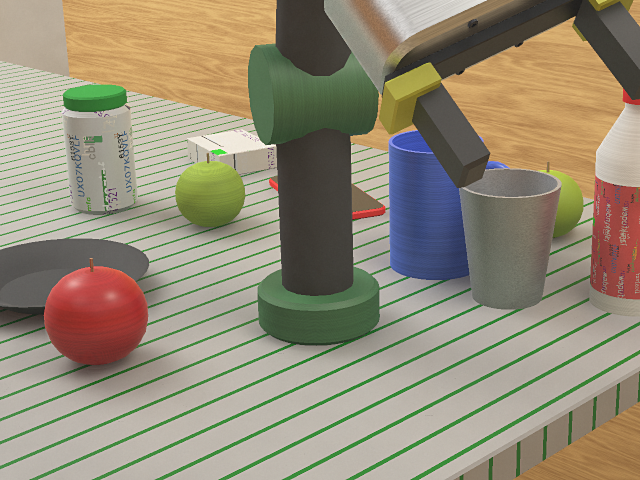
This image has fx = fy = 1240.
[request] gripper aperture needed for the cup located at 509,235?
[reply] 7.0 cm
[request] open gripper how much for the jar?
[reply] 6.9 cm
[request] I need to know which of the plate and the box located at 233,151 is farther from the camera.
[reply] the box
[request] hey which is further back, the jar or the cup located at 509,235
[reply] the jar
